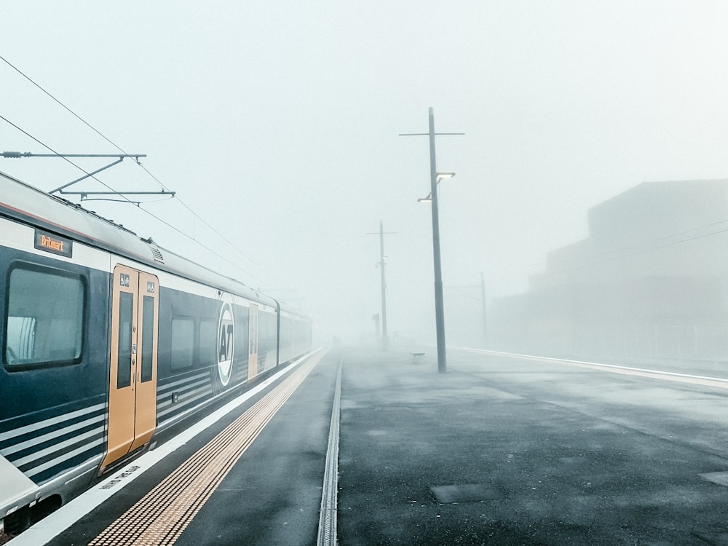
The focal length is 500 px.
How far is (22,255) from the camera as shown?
164 inches

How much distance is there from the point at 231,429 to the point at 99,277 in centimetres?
440

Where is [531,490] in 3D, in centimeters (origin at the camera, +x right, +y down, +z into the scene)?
(178, 232, 536)

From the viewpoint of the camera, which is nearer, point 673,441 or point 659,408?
point 673,441

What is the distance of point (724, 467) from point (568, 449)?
5.85 feet

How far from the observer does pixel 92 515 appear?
4730 mm

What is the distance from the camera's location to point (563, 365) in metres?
23.0

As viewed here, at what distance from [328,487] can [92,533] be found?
7.50ft

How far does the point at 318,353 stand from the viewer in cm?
4134

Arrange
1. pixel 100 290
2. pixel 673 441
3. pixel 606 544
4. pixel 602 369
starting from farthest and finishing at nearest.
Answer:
1. pixel 602 369
2. pixel 673 441
3. pixel 100 290
4. pixel 606 544

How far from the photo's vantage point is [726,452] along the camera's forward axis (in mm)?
6703

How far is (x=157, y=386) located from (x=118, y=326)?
147 centimetres

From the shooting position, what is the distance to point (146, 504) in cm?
498

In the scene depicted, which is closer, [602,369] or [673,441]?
[673,441]

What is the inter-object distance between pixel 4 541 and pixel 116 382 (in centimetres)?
183

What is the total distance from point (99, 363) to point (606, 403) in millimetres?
10246

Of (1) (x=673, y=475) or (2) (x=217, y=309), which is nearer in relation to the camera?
(1) (x=673, y=475)

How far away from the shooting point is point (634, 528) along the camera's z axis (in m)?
4.31

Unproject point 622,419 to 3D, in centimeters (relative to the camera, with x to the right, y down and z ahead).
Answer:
(472, 268, 919)

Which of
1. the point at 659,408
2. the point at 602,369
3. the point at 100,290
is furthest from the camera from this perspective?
the point at 602,369

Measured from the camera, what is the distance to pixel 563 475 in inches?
231

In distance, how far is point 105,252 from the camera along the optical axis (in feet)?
18.5

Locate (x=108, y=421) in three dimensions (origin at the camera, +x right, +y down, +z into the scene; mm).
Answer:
(-2794, 1618, 5488)
